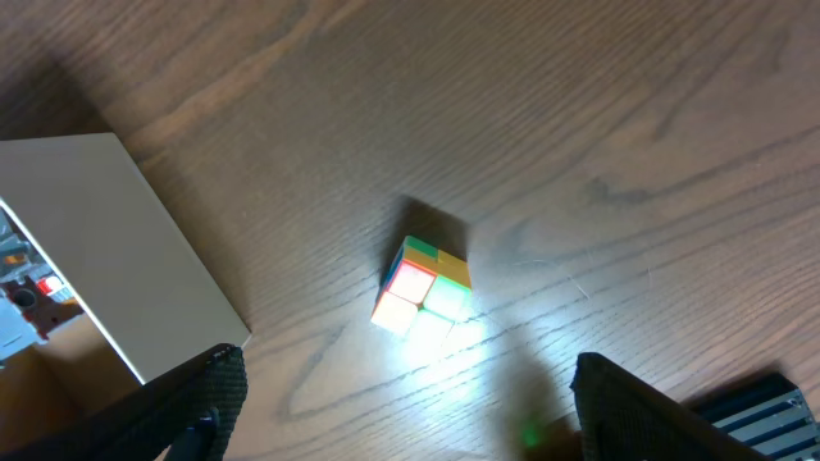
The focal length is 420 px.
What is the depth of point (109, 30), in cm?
28.0
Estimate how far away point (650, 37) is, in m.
0.259
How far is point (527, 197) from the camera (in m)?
0.292
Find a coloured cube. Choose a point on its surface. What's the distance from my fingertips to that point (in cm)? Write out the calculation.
Where the fingertips would meet: at (405, 381), depth ~ 9.5 cm
Coloured cube: at (428, 283), depth ~ 26.2 cm
Forward = object depth - fingertip depth = 26.2 - 9.5 = 16.7 cm
Right of the fingertips ~ 1.4 cm
Down from the fingertips ~ 0.0 cm
Distance = sqrt(forward**2 + right**2 + down**2) = sqrt(16.7**2 + 1.4**2 + 0.0**2) = 16.8 cm
